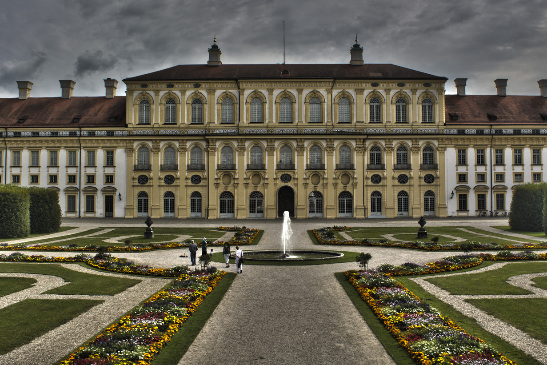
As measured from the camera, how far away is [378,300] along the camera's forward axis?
14.7 m

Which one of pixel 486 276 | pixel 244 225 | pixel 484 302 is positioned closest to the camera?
pixel 484 302

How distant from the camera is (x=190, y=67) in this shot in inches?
2466

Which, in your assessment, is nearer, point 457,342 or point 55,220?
point 457,342

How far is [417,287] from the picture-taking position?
56.5ft

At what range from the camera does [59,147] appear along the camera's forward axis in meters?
58.4

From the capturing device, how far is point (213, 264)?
2303 cm

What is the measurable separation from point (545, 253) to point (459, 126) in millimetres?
35522

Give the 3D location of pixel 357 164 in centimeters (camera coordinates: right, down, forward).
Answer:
(1101, -239, 5625)

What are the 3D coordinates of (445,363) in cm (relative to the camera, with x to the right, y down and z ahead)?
(361, 380, 913)

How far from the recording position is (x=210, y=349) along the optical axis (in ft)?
34.3

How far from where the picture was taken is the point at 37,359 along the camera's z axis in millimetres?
9646

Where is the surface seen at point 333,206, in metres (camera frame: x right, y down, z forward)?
(7.65, 3.00, 55.59)

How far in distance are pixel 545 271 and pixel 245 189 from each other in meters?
39.9

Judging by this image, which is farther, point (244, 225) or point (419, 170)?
point (419, 170)

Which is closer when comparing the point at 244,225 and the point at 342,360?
the point at 342,360

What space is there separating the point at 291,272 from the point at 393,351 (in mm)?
10394

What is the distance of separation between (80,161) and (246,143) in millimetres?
22265

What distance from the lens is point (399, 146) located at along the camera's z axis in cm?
5677

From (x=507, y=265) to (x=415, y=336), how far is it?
13.8m

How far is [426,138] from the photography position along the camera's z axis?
5648 cm

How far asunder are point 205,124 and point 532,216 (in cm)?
3921

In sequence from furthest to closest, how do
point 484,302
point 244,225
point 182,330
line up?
point 244,225
point 484,302
point 182,330
